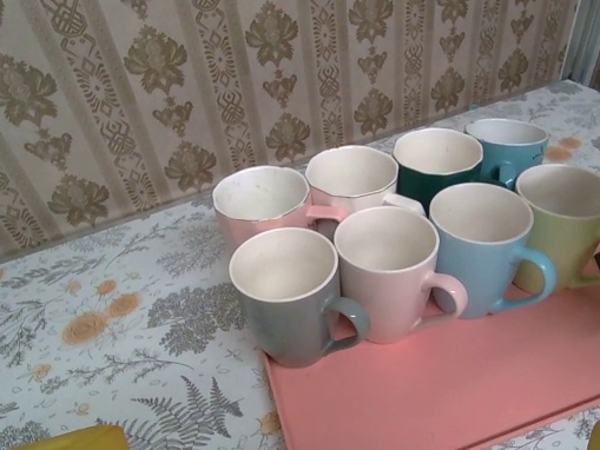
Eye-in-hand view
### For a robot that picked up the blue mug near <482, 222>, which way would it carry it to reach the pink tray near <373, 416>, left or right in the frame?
left

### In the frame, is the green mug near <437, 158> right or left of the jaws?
right

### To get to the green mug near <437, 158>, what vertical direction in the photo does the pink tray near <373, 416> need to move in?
up

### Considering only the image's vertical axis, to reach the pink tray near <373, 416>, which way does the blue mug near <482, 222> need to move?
down

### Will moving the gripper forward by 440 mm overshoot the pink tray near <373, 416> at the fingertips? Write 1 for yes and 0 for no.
1

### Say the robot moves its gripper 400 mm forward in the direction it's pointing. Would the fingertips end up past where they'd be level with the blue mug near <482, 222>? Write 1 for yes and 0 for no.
1

